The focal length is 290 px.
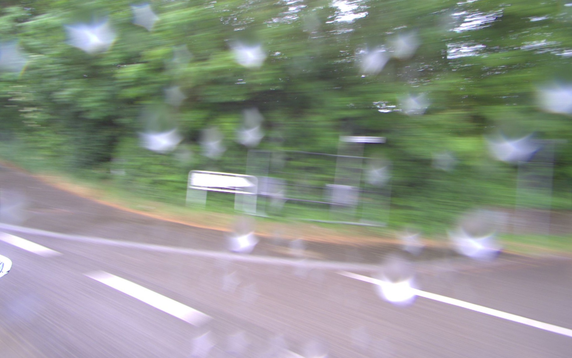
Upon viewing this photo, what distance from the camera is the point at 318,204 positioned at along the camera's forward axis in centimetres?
862

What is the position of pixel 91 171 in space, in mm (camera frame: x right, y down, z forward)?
(-7348, -546, 11003)

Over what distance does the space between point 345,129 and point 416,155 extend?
2140 millimetres

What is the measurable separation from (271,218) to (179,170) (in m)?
3.16

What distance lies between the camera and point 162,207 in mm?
8311

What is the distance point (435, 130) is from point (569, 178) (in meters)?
7.54

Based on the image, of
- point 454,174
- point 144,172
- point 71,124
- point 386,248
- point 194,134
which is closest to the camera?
point 386,248

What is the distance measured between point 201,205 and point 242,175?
136cm

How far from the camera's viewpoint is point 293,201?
8.62 meters

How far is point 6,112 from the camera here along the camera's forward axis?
14.5 meters

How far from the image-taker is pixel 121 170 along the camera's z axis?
10039 millimetres

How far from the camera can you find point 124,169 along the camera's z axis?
10012 millimetres

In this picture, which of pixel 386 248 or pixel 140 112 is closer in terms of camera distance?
pixel 386 248

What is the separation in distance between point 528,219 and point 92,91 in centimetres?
1488

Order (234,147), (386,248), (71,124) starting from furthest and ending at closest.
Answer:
1. (71,124)
2. (234,147)
3. (386,248)

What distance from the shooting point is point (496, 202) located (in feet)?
31.1

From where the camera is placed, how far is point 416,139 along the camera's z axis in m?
7.67

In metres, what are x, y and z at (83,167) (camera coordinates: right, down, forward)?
(-7.71, -0.70, 11.12)

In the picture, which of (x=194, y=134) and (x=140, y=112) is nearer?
(x=140, y=112)

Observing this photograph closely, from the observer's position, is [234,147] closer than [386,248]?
No

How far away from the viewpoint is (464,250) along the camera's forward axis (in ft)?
24.0

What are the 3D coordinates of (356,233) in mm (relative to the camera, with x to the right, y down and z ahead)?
(1884, 1202, 8001)

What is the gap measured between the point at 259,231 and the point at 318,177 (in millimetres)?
2365
